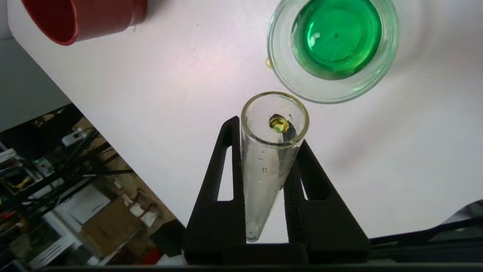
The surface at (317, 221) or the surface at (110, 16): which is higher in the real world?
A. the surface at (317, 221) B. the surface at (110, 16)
A
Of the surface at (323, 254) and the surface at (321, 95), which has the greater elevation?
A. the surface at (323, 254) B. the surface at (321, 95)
A
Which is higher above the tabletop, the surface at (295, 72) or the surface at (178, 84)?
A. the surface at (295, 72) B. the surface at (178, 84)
A
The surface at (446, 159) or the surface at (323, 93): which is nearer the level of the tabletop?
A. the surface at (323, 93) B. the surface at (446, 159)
B
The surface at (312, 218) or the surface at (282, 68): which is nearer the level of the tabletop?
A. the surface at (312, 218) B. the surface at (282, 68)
B
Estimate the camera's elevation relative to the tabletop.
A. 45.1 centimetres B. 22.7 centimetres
B
